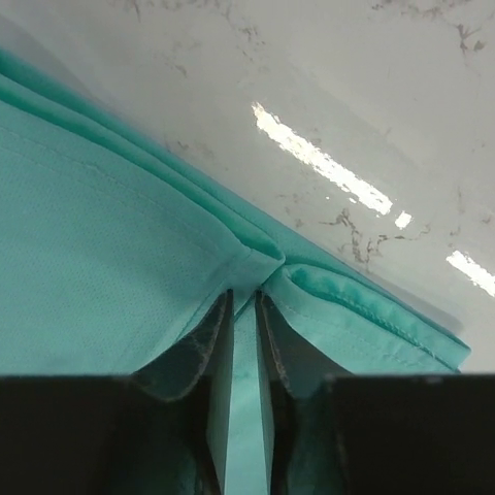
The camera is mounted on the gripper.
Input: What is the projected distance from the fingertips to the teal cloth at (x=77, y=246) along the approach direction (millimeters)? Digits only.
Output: 11
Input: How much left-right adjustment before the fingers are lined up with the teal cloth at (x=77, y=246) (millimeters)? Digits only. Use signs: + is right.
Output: -58
